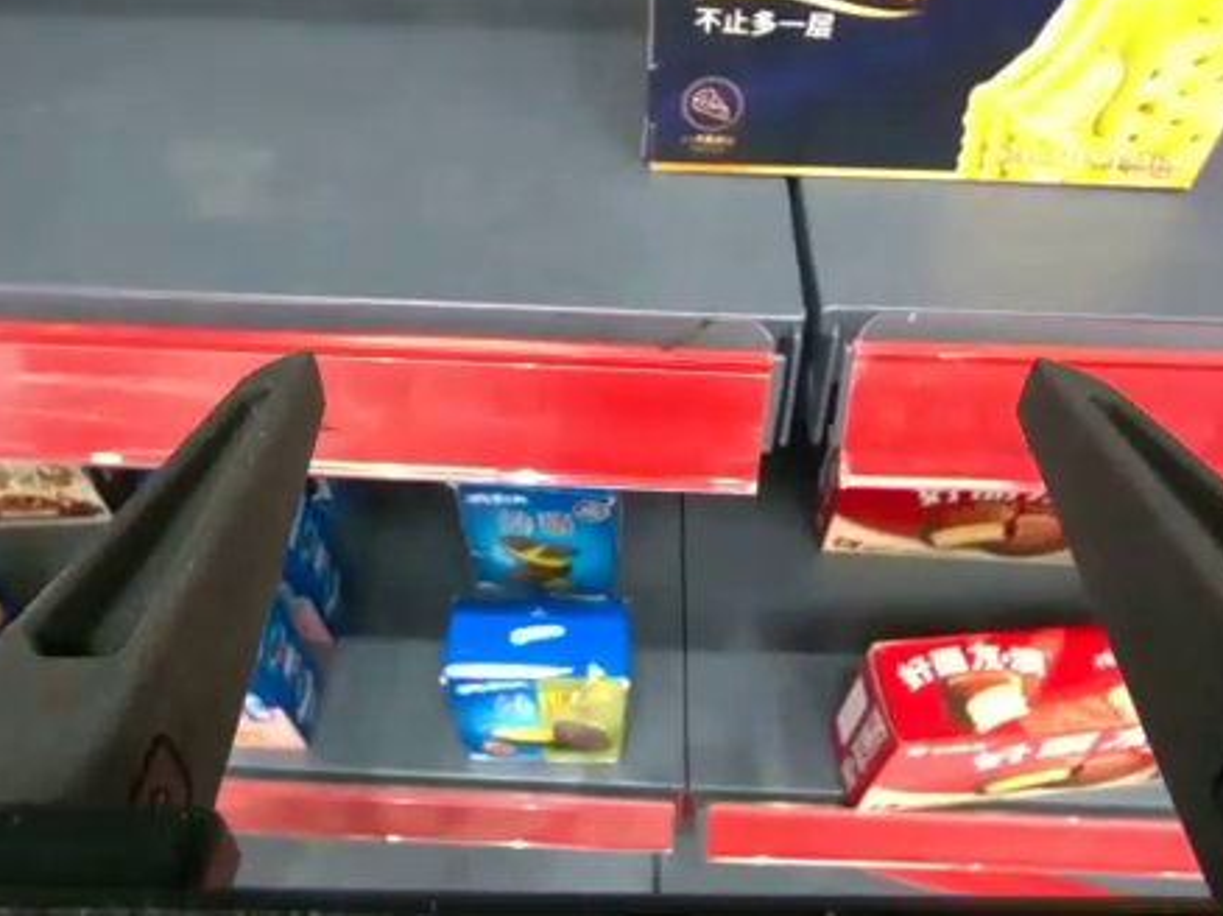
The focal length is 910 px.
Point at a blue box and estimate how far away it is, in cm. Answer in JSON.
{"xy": [534, 652], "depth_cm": 47.1}
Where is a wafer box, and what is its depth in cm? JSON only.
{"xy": [956, 46], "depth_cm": 23.8}
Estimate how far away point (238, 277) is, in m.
0.241
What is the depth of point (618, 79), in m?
0.302
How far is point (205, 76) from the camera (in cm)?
30.2
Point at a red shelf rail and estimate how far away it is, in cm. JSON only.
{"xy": [453, 409], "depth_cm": 23.8}
